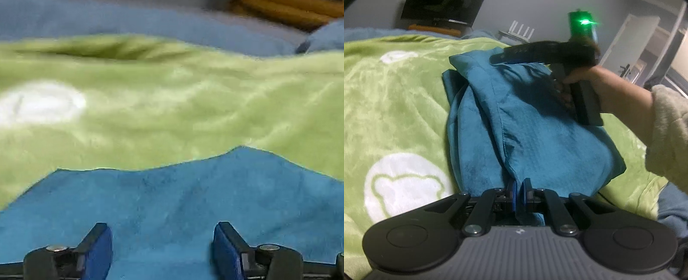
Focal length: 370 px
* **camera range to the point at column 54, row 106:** 29.7 centimetres.
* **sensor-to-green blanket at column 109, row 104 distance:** 29.9 centimetres.
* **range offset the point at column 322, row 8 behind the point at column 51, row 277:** 105.3 centimetres.
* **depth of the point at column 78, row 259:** 9.6 centimetres.
